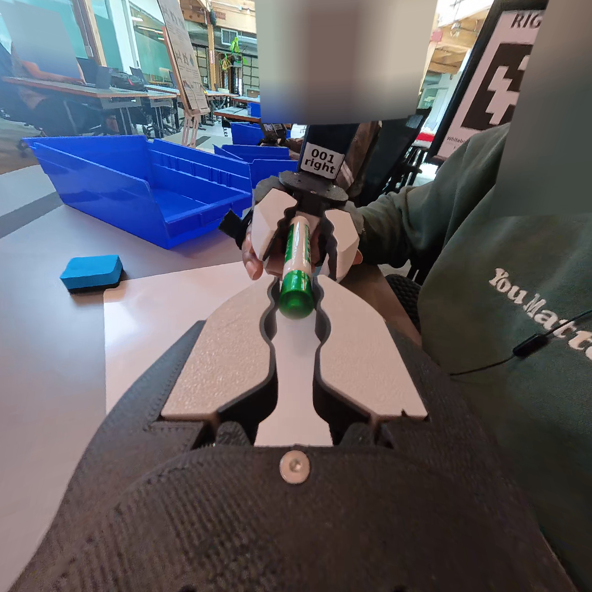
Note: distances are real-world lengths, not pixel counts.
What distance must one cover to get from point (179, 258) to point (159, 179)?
0.332m

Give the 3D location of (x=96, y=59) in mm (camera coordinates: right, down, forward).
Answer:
(-3114, -3697, 3923)

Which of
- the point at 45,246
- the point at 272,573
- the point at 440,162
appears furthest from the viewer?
the point at 440,162

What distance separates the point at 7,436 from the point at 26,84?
13.308ft

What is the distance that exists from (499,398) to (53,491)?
31.7 centimetres

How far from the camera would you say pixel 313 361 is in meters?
0.256

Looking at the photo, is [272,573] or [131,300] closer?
[272,573]

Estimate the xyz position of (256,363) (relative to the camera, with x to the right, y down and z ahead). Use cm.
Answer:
(-1.2, 2.1, 7.7)

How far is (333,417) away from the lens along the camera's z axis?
7.3cm

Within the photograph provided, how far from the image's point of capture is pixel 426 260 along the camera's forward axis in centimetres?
42.3

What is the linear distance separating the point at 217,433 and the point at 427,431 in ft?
0.170

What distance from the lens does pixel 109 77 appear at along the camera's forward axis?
2772 millimetres

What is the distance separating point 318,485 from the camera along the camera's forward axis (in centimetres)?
4.7

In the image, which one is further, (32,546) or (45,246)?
(45,246)

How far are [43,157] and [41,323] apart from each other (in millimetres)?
326

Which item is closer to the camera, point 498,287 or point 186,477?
point 186,477

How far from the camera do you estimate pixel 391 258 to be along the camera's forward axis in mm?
434

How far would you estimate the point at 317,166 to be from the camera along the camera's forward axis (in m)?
0.261

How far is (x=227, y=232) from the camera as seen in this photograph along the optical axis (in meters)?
0.252

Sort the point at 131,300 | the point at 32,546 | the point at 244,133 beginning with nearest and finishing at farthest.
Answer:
the point at 32,546
the point at 131,300
the point at 244,133

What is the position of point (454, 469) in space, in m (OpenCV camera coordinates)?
(0.034, 0.037, 0.053)

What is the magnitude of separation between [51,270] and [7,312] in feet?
0.257

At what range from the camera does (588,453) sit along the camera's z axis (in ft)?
0.509
